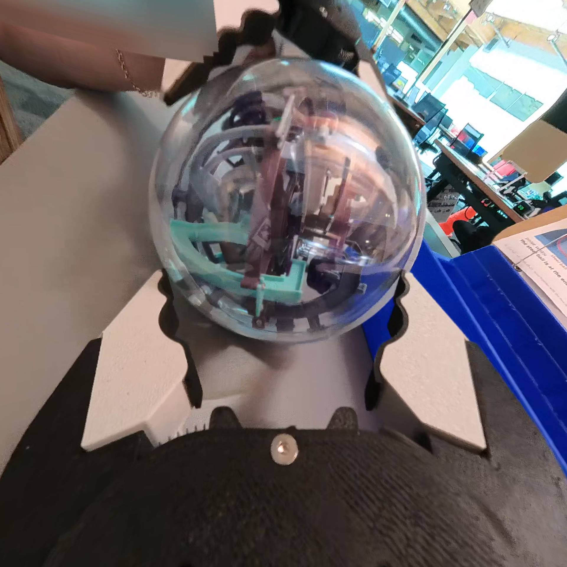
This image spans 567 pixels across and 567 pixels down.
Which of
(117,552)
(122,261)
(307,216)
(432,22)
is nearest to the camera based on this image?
(117,552)

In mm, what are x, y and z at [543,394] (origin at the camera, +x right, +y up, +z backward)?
(282, -120, -258)

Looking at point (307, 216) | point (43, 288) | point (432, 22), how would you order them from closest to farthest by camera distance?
1. point (307, 216)
2. point (43, 288)
3. point (432, 22)

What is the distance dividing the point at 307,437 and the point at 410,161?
0.12 meters

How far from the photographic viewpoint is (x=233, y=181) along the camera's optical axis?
0.10 meters

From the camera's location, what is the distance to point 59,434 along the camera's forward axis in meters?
0.06

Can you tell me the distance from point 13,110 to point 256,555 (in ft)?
5.96

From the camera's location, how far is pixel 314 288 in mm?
114

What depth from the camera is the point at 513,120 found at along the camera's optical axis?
4481 millimetres

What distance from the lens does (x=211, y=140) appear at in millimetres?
105

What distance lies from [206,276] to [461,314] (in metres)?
0.17

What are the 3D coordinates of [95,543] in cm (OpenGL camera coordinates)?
(-3.0, -4.2, -3.8)

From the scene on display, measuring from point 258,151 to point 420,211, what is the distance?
8.3 cm

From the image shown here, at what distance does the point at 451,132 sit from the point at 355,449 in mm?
6628

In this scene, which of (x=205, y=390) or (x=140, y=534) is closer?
(x=140, y=534)

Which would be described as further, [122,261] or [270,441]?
[122,261]

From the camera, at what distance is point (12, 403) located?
110mm

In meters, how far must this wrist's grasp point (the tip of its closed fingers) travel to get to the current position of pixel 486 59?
7.85

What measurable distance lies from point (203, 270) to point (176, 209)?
0.03m

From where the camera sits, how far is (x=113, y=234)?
0.18 m

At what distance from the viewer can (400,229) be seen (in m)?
0.11

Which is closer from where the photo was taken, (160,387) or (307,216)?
(160,387)

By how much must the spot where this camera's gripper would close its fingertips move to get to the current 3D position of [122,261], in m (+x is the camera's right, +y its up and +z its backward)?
(-0.116, 0.001, -0.019)

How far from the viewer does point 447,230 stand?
2950mm

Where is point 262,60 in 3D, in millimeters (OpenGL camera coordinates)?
(-10, 102, -109)

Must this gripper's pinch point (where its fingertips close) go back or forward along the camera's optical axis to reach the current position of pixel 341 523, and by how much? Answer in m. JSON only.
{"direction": "back", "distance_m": 0.112}

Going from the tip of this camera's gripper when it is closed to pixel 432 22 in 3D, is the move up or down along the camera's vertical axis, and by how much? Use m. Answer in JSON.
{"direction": "up", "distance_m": 5.223}
